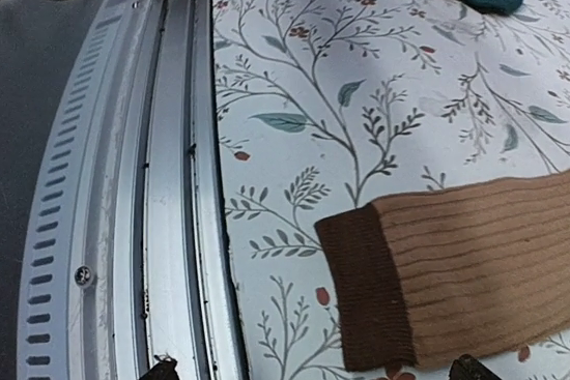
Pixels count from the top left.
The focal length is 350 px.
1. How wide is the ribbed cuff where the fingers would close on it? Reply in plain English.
A grasp on the ribbed cuff requires a jaw opening of about 3 cm.
